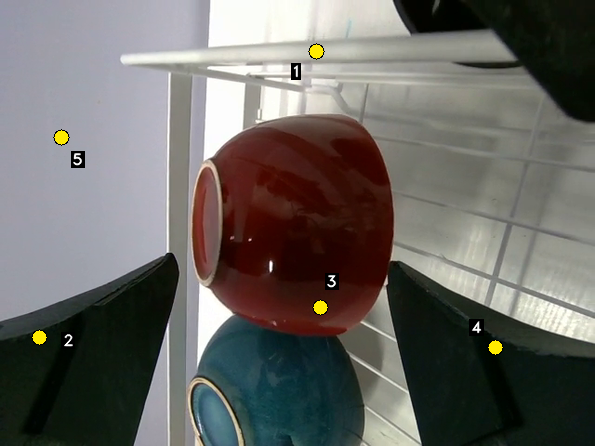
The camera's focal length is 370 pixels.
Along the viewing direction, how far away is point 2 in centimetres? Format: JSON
{"result_cm": 7.1}
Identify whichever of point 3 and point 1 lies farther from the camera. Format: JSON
{"result": "point 3"}
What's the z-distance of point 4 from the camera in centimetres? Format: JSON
{"result_cm": 7.0}
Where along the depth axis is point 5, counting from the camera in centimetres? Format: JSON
{"result_cm": 30.9}
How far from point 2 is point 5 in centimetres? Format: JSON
{"result_cm": 29.8}
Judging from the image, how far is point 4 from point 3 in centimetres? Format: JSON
{"result_cm": 7.9}
